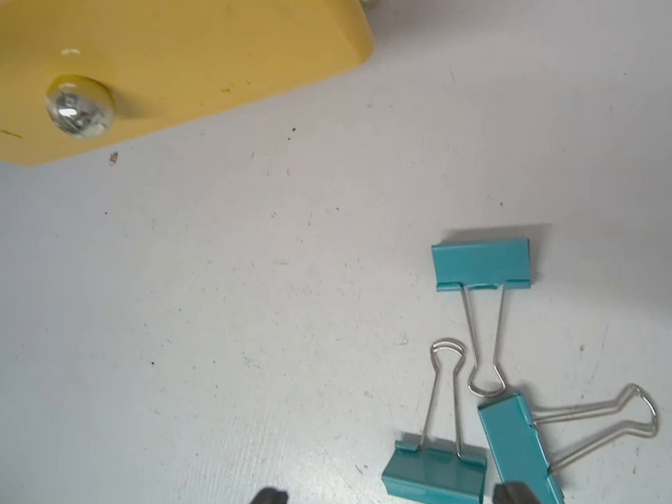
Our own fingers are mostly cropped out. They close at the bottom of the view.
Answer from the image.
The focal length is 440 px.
The left/right gap between the gripper fingers and the teal clips at (x=484, y=262) measures 6.5 cm right.
Along the tool axis, the teal clips at (x=484, y=262) sit beyond the tool tip by 13.5 cm.
